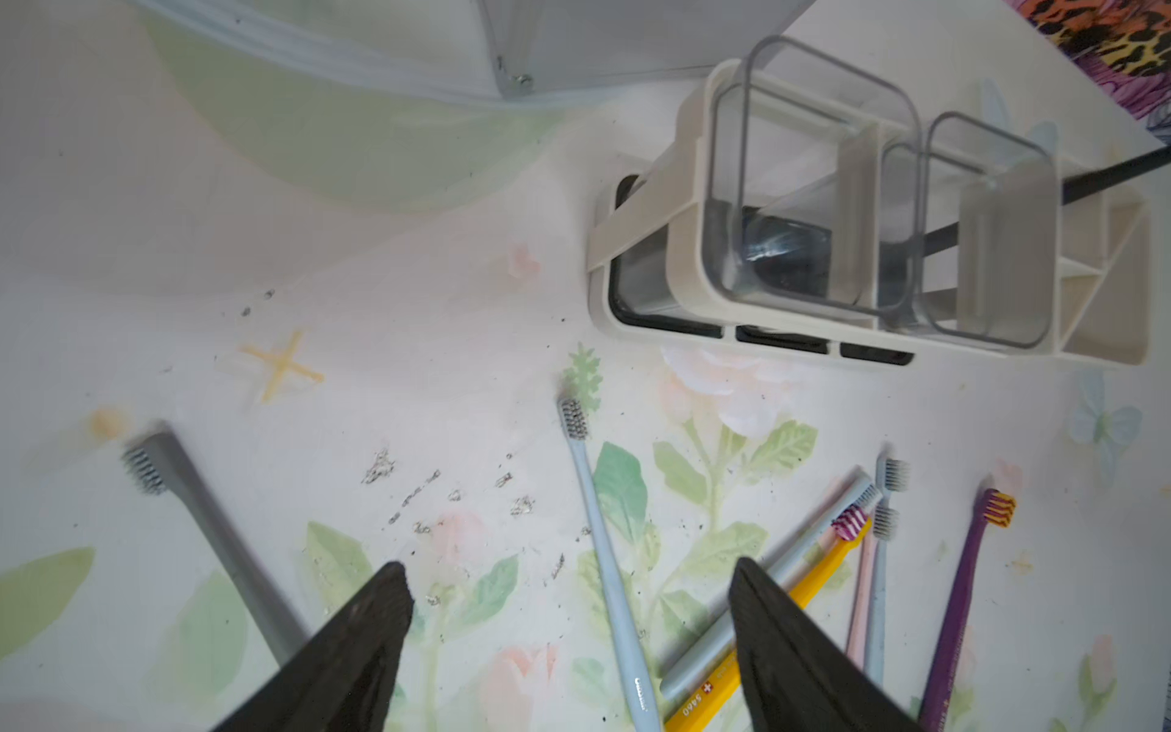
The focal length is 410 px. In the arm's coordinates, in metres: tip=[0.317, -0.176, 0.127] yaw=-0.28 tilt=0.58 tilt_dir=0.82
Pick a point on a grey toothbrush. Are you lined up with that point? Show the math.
Grey toothbrush: pixel (156, 459)
Going straight down, the gripper lands at: (506, 471)
Error right in the picture: about -0.142 m
Error up in the picture: about 0.014 m
Picture right, in the arm's axes = (cos(yaw), sin(yaw)) = (cos(-0.28), sin(-0.28)) = (0.961, -0.276)
Picture up, in the arm's axes = (-sin(yaw), cos(yaw)) = (0.276, 0.961)
Move = error right * picture right + error up * picture up = -0.142 * (0.961, -0.276) + 0.014 * (0.276, 0.961) = (-0.133, 0.053) m
Target = tip + move = (0.317, -0.176) + (-0.133, 0.053) = (0.184, -0.123) m
Length of the move = sqrt((-0.133)^2 + 0.053^2) = 0.143 m
Lined up (within 0.02 m)? 0.143 >= 0.02, so no
